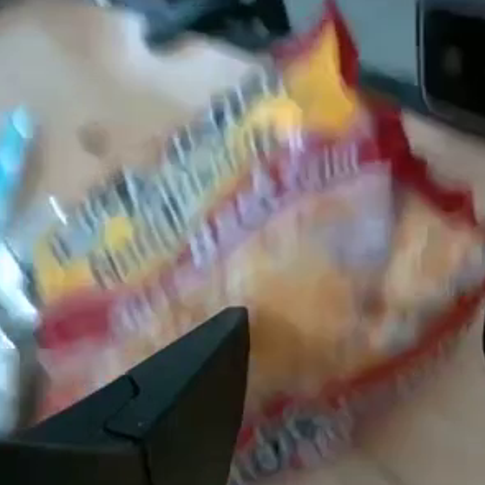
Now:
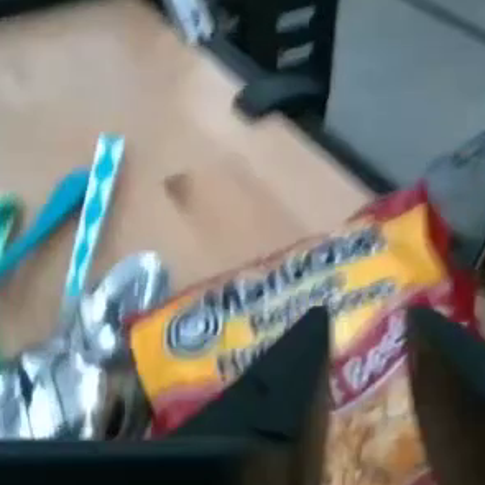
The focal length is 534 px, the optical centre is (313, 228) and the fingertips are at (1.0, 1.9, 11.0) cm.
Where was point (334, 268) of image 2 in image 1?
[228, 130]
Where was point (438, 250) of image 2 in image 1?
[351, 84]
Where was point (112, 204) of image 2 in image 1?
[26, 174]
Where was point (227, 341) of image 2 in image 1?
[106, 237]
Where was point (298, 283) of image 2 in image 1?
[188, 158]
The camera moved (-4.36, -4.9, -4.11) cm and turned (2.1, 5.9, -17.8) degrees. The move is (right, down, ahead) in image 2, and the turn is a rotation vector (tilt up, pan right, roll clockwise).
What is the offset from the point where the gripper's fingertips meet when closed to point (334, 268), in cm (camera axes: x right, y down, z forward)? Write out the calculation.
Match in image 1: (228, 130)
Lens distortion: small
Without the rotation = (228, 130) rotated by (-2.1, -5.9, 17.8) degrees = (204, 118)
Parallax in y = 118 - 268 = -150 px
Pixels from centre = 118 - 228 = -110 px
Depth = (focal length × move down - pixels from centre × move ahead) / parallax = (534 × (-4.9) - (-110) × (-4.11)) / (-150) = (-2616.6 - 452.1) / (-150) = -3068.7 / (-150) = 20.5 cm
Right of the camera = (x - centre x) × depth / focal length = (334 - 313) × 20.5 / 534 = 0.8 cm
Down from the camera = (y - centre y) × depth / focal length = (268 - 228) × 20.5 / 534 = 1.5 cm
From the fingertips = (right, down, depth) - fingertips = (0.8, 1.5, 20.5) - (1.0, 1.9, 11.0) = (-0.2, -0.4, 9.5) cm
Between the fingers? no
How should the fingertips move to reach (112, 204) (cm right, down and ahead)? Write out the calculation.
Match in image 1: (26, 174)
Lens distortion: small
Without the rotation = (26, 174) rotated by (-2.1, -5.9, 17.8) degrees = (-17, 92)
Parallax in x = -17 - 112 = -129 px
Pixels from centre = -17 - 313 = -330 px
Depth = (focal length × move right - pixels from centre × move ahead) / parallax = (534 × (-4.36) - (-330) × (-4.11)) / (-129) = (-2328.24 - 1356.3) / (-129) = -3684.54 / (-129) = 28.6 cm
Right of the camera = (x - centre x) × depth / focal length = (112 - 313) × 28.6 / 534 = -10.8 cm
Down from the camera = (y - centre y) × depth / focal length = (204 - 228) × 28.6 / 534 = -1.3 cm
From the fingertips = (right, down, depth) - fingertips = (-10.8, -1.3, 28.6) - (1.0, 1.9, 11.0) = (-11.8, -3.2, 17.6) cm
Between the fingers? no
